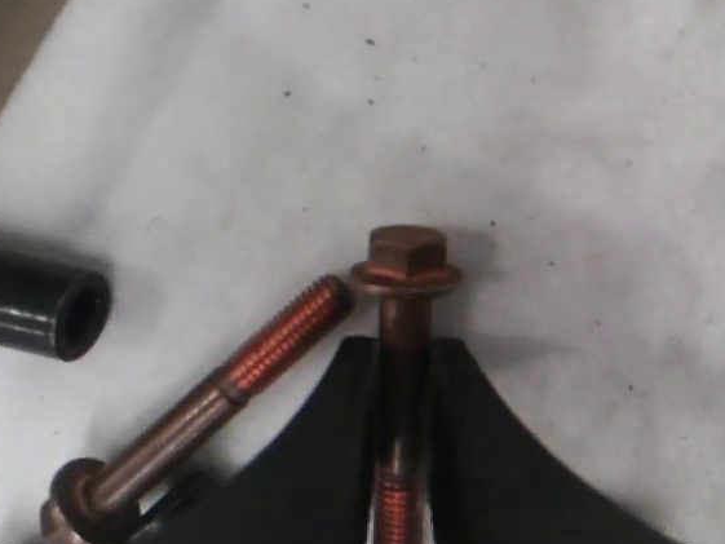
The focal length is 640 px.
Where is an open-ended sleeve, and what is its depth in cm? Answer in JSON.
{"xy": [40, 305], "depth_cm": 12.0}
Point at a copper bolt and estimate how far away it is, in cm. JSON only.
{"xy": [406, 269], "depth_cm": 10.9}
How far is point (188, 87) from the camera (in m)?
0.126
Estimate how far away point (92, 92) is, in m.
0.129
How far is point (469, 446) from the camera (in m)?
0.080
